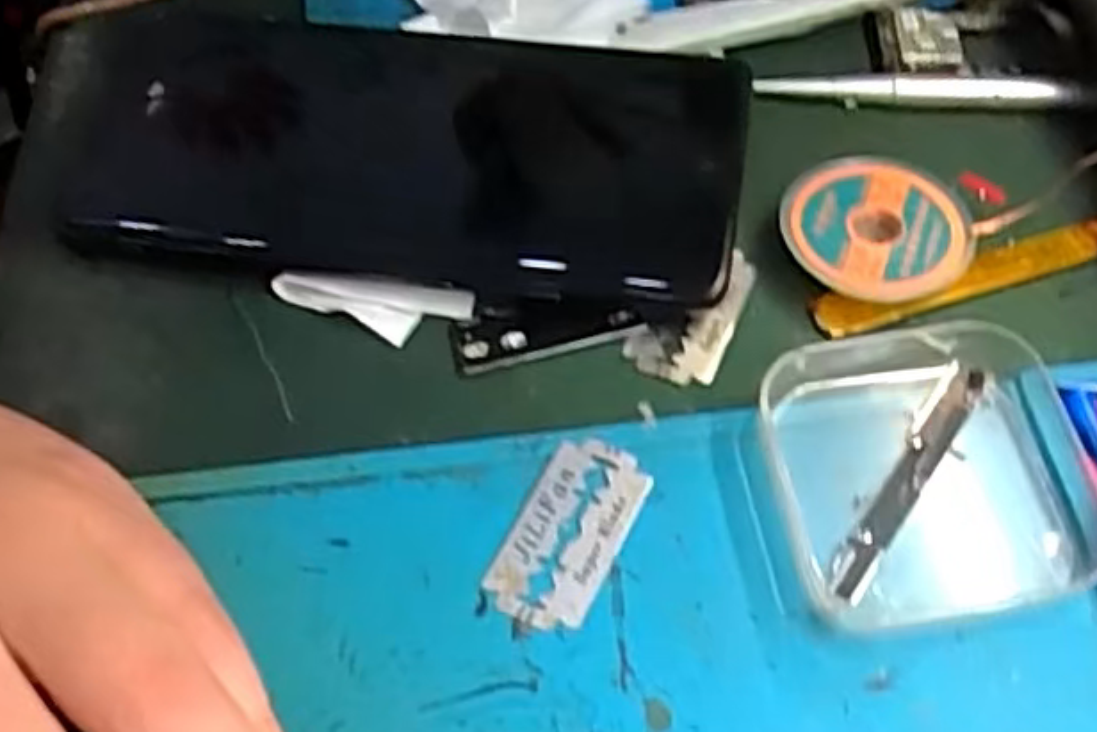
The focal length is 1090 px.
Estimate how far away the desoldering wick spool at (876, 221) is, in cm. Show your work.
Endpoints: (779, 229), (972, 229)
Real span ≈ 4.7 cm
Span in the image = 972 − 779 = 193 px
Depth = focal length × real span / span in the image = 1090 × 4.7 / 193 = 26.5 cm
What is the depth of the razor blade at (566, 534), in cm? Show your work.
Endpoints: (618, 447), (520, 627)
Real span ≈ 4.3 cm
Span in the image = √((618 − 520)² + (627 − 447)²) = 205 px
Depth = focal length × real span / span in the image = 1090 × 4.3 / 205 = 22.9 cm
